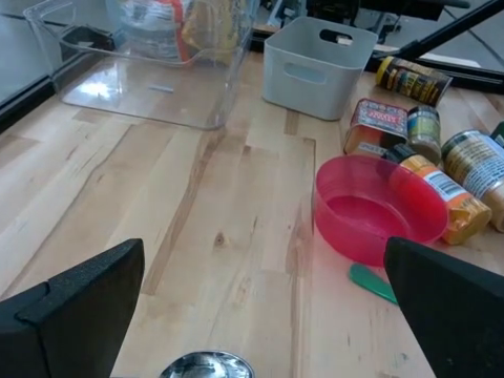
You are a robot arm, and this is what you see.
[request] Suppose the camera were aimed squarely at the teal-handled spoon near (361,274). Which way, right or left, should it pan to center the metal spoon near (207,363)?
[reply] left
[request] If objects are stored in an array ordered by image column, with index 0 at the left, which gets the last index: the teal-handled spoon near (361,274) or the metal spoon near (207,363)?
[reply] the teal-handled spoon
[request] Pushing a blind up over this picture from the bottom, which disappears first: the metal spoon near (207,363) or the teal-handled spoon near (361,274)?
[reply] the metal spoon
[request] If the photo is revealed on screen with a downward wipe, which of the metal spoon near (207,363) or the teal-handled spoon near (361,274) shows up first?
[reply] the teal-handled spoon
